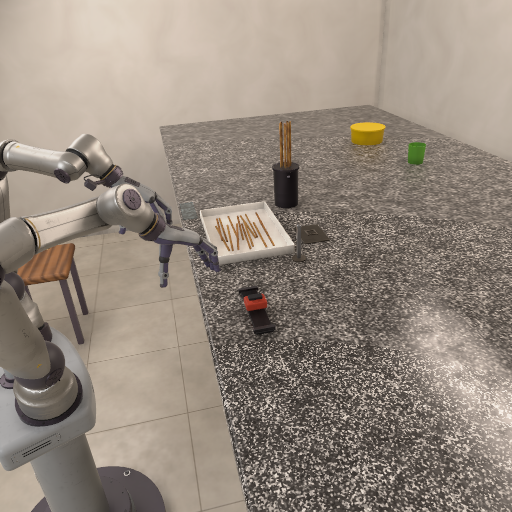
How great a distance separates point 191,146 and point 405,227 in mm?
1612

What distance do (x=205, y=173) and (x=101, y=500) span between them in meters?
1.54

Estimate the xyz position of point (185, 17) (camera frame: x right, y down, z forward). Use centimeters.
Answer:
(-51.6, -174.6, 336.2)

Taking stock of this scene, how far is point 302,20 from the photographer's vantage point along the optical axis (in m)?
3.56

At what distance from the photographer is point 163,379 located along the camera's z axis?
239.1 centimetres

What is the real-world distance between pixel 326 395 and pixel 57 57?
3.26m

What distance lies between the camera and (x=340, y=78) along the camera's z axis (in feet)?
12.58

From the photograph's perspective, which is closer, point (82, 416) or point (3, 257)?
point (3, 257)

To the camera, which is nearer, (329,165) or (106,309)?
(329,165)

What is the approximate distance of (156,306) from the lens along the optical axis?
2978 millimetres

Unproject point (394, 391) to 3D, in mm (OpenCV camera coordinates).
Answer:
(309, 302, 1024)

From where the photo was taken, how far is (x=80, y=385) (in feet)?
3.94

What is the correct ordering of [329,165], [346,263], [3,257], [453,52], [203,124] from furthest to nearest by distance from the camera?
[203,124] → [453,52] → [329,165] → [346,263] → [3,257]

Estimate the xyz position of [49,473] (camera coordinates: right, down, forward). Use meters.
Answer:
(-0.618, 0.651, 1.375)

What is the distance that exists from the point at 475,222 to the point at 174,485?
157.6cm

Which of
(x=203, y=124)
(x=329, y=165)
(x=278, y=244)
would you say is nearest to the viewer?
(x=278, y=244)

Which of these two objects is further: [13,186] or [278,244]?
[13,186]

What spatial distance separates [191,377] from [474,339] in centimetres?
157.7

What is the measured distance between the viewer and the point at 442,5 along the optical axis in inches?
117.33

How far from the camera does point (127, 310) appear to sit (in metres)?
2.96

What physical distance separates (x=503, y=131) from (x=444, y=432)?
2.27 m

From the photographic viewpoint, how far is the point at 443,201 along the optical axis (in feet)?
6.35

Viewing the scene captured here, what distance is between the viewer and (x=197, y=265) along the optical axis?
1.56 metres
